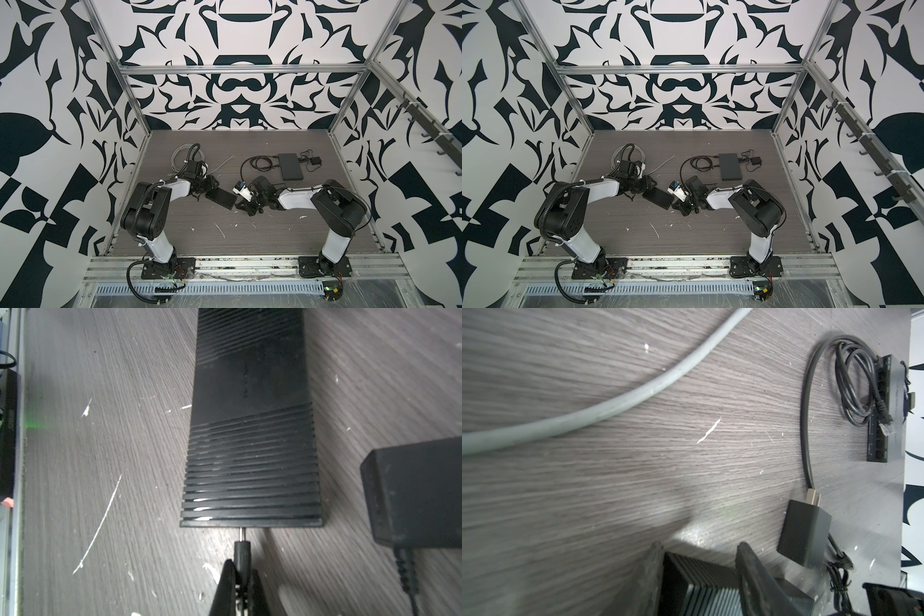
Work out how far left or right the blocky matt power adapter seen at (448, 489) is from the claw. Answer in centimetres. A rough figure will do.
7 right
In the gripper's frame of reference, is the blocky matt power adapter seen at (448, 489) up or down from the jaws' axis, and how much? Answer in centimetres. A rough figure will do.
5 up
